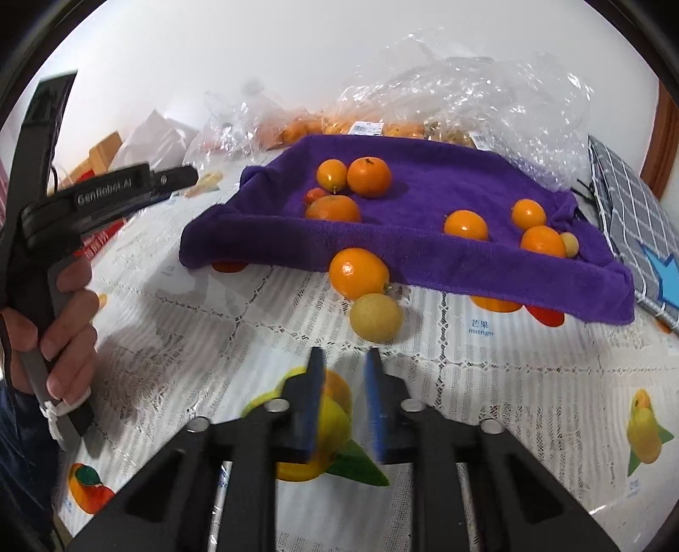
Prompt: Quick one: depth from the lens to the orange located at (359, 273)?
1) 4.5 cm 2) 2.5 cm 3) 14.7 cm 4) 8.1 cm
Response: 3) 14.7 cm

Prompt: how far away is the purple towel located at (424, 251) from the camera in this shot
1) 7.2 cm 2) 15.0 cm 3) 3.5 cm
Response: 2) 15.0 cm

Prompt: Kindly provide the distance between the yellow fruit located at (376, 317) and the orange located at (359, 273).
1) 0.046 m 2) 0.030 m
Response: 2) 0.030 m

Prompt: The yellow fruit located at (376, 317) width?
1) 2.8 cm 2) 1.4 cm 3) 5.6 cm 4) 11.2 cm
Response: 1) 2.8 cm

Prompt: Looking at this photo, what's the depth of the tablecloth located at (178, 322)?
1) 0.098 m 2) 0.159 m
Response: 2) 0.159 m

